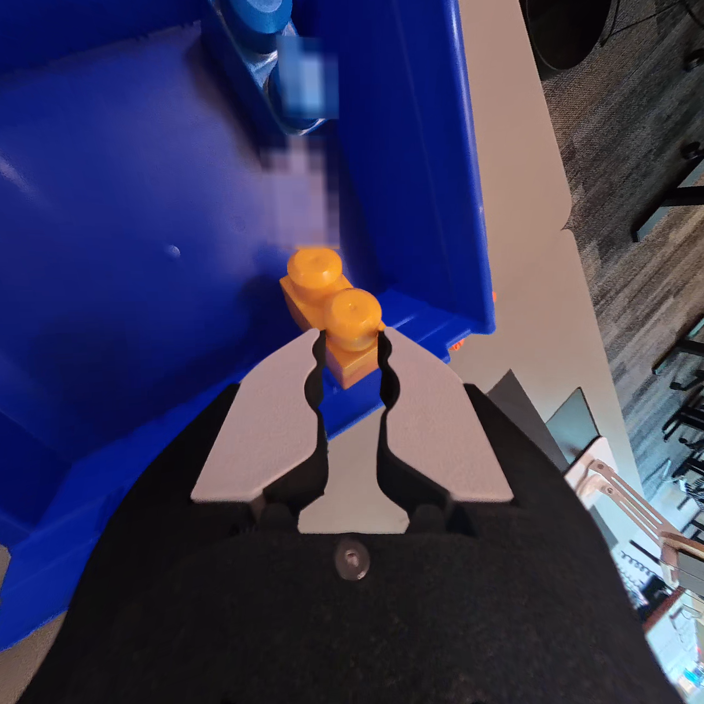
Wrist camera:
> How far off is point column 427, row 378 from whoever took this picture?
I'd say 96 millimeters.
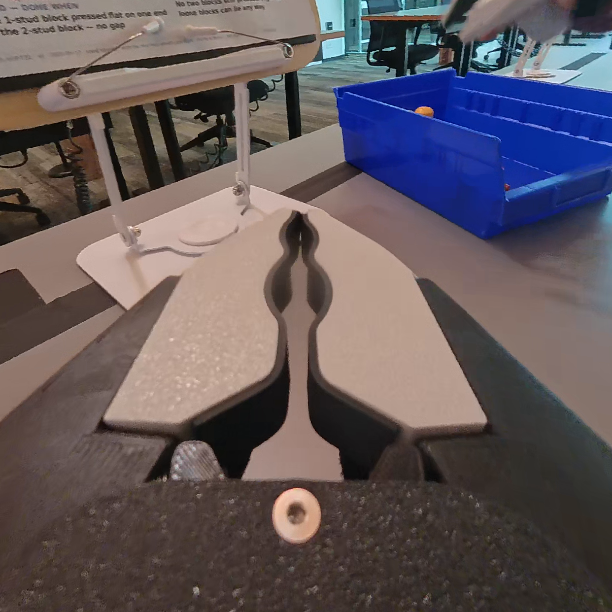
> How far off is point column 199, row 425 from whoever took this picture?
I'd say 67 millimeters.
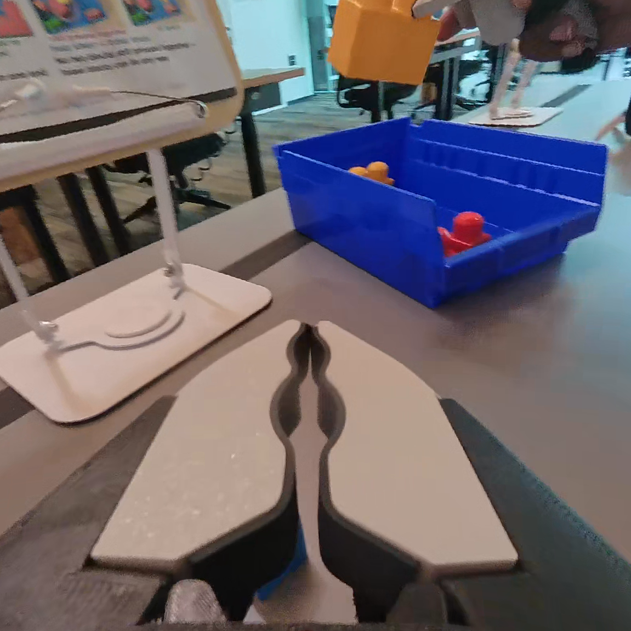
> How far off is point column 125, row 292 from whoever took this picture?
I'd say 474 millimeters.
